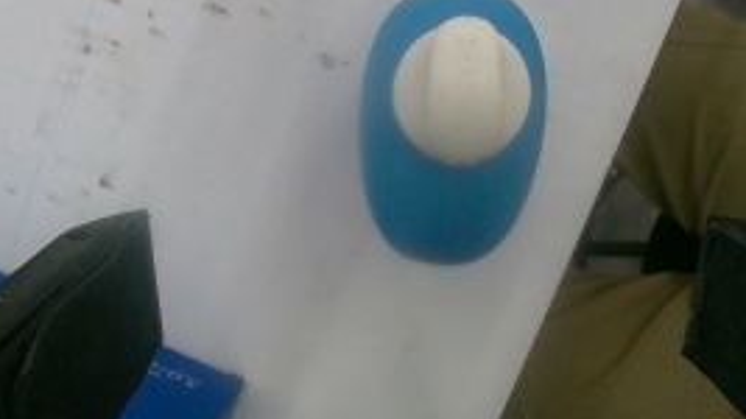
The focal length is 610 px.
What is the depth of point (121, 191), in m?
0.35
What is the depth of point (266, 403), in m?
0.35
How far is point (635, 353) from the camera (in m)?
0.45
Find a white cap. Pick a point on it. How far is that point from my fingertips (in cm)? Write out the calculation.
Where the fingertips would meet: pixel (413, 236), depth ≈ 11.4 cm
White cap: pixel (462, 79), depth ≈ 13.6 cm
Forward = object depth - fingertip depth = 13.6 - 11.4 = 2.2 cm
Right of the fingertips ≈ 1.3 cm
Down from the fingertips ≈ -3.4 cm
Total distance = √(forward² + right² + down²) = √(2.2² + 1.3² + (-3.4)²) = 4.3 cm
